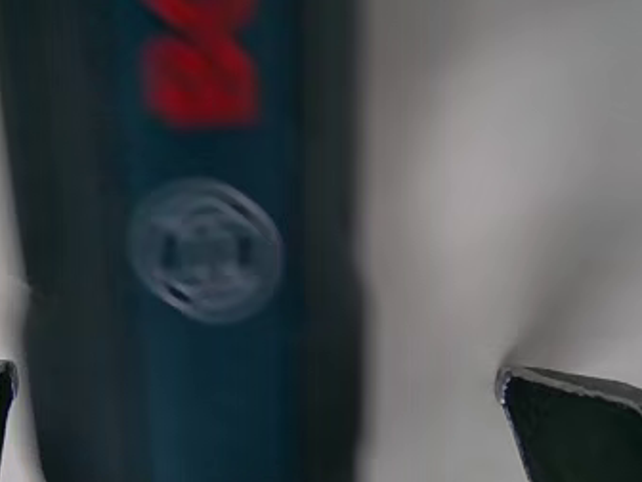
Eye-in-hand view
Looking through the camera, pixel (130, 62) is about 63 millimeters away.
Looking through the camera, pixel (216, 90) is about 65 millimeters away.
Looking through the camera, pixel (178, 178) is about 66 millimeters away.
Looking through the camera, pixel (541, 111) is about 87 millimeters away.
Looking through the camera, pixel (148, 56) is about 63 millimeters away.
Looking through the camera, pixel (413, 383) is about 95 millimeters away.
